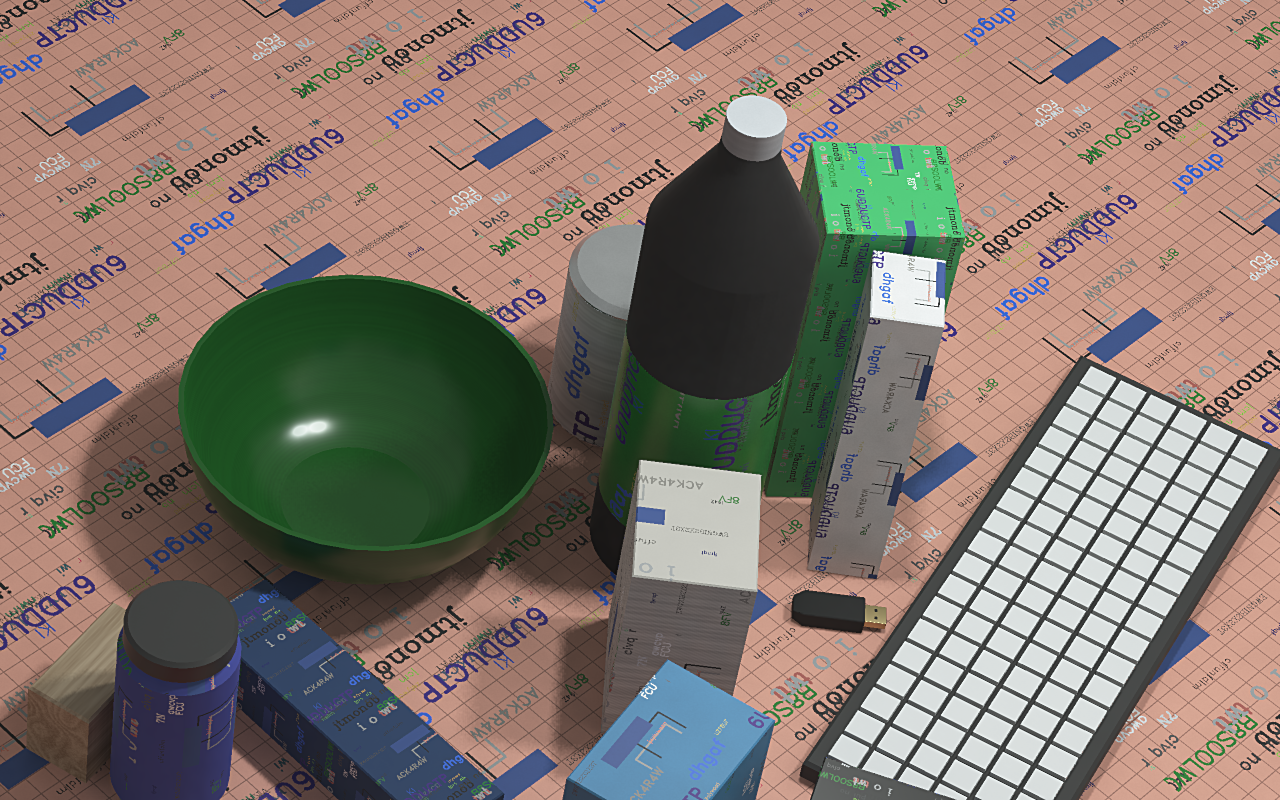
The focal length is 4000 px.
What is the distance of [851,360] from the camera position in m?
2.091

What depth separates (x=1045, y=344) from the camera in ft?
7.595

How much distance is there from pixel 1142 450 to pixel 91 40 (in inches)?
26.41

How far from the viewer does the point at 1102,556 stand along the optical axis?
85.97 inches

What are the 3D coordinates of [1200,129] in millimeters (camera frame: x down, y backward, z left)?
(-167, -2462, -345)

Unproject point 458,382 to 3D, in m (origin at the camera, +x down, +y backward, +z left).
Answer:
(-0.010, -2.181, 0.099)

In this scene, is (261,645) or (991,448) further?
(991,448)

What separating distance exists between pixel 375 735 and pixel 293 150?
46.7cm

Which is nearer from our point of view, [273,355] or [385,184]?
[273,355]

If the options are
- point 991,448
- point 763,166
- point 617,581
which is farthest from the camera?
point 991,448

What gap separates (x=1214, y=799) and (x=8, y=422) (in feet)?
2.222

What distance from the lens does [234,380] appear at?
215.4cm

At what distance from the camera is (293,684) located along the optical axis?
2020 millimetres

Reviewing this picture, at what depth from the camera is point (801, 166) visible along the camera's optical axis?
2.391m

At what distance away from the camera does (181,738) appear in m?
1.947

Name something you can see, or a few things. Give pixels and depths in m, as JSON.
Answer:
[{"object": "keyboard", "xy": [1055, 598], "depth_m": 2.162}, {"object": "plug", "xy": [836, 612], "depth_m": 2.139}]

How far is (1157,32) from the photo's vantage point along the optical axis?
252.0 cm

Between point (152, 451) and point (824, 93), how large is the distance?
0.512 m
